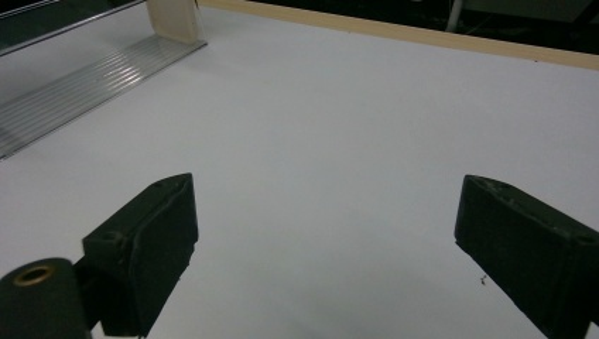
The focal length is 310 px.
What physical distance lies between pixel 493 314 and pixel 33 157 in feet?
1.135

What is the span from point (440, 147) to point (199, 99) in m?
0.220

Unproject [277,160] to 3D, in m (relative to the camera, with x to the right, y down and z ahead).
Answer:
(-0.016, -0.006, 0.233)

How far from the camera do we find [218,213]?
203 mm

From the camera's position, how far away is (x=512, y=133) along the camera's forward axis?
0.235 meters

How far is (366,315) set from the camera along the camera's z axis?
153 millimetres

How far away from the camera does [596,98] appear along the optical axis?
0.255m

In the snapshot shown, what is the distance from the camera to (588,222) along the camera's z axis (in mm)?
178

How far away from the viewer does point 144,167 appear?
0.239 meters

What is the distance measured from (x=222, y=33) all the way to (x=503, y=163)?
0.359m

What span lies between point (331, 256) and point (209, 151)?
0.427 feet

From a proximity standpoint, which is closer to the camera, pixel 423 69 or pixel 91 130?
pixel 91 130

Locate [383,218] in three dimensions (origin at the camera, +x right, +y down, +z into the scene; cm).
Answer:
(5.3, 3.1, 19.1)

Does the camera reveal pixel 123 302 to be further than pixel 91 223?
No

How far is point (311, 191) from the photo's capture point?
21.1 cm

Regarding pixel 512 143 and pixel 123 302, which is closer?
pixel 123 302

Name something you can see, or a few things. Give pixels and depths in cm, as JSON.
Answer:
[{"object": "rack", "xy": [85, 78], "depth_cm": 34.3}]

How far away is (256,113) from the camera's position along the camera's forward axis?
27.7cm
